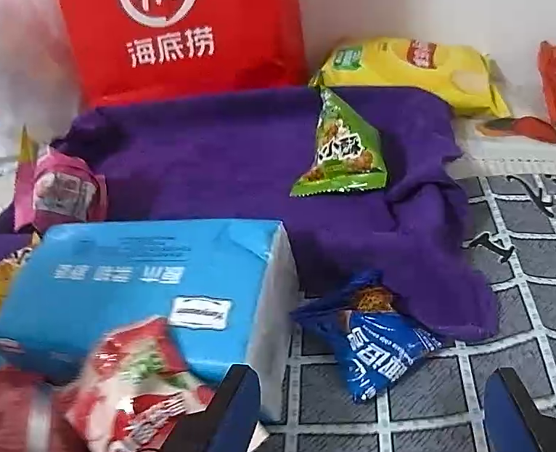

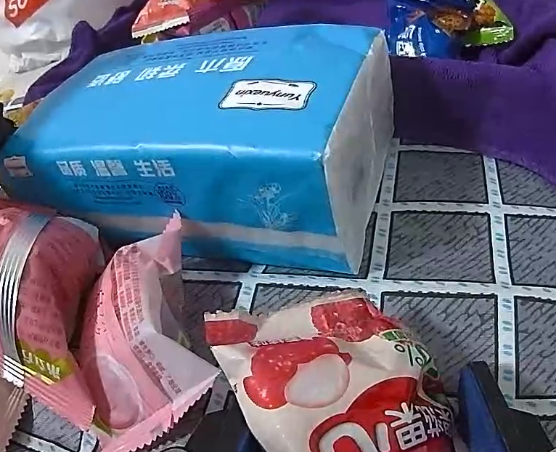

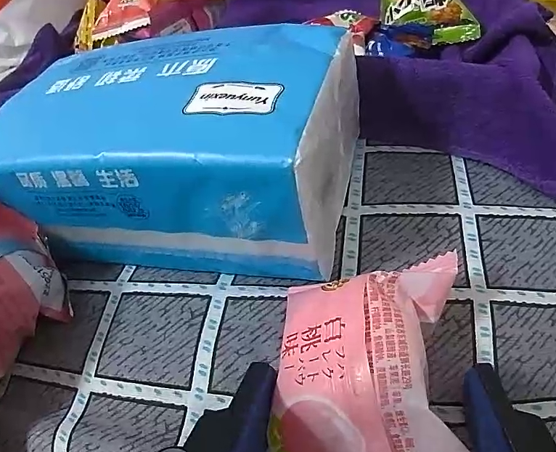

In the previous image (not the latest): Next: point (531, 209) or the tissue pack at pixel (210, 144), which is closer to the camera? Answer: The closer one is the tissue pack at pixel (210, 144).
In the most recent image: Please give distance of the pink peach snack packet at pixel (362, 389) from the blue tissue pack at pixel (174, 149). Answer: The distance is about 7.7 cm.
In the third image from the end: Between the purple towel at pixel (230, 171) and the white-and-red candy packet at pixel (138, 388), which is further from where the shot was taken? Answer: The purple towel is the farther one.
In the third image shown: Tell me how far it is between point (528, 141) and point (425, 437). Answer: 12.7 cm or so.
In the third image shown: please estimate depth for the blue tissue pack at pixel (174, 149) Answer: Depth: 11.7 cm.
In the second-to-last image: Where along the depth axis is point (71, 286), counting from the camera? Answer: About 14.0 cm.
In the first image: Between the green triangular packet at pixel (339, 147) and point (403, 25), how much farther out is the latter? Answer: Roughly 14.6 cm.
